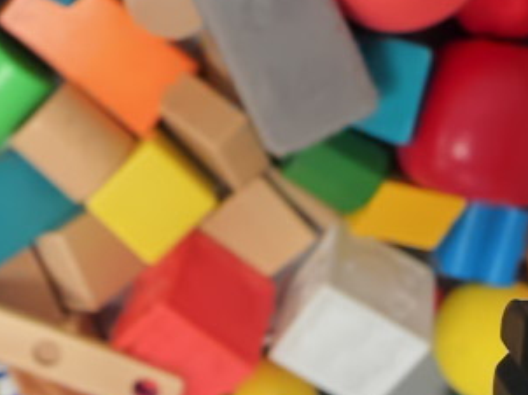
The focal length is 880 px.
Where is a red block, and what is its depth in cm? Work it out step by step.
Location: (196, 317)
Edge pixels: (148, 269), (249, 371)
Apparent size = √((249 - 148)² + (371 - 269)²) = 144 px
True size ≈ 7.0 cm
Depth = focal length · true size / apparent size = 880 · 7.0 / 144 = 42.8 cm
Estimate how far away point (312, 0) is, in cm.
35.9
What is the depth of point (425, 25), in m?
0.381
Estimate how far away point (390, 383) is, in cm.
41.4
